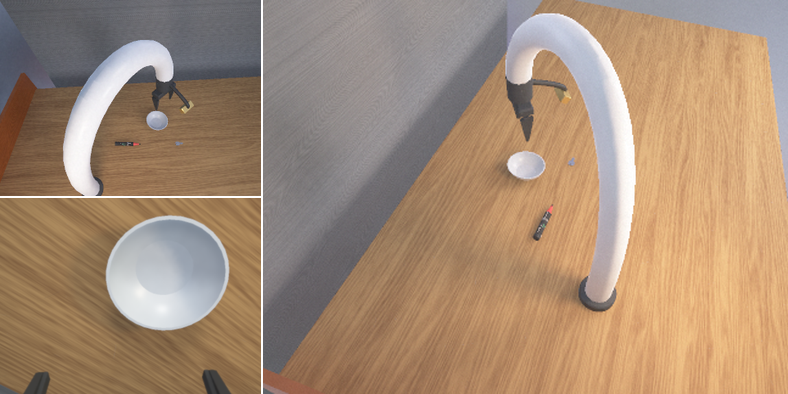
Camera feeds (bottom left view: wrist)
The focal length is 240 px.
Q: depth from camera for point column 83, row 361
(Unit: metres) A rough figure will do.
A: about 0.32 metres
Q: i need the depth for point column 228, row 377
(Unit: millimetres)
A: about 320 millimetres
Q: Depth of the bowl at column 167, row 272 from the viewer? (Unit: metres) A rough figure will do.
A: about 0.26 metres
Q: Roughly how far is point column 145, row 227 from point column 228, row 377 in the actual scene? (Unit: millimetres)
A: about 231 millimetres
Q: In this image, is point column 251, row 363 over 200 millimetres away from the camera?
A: yep
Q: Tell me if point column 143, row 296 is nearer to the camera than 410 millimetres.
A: yep
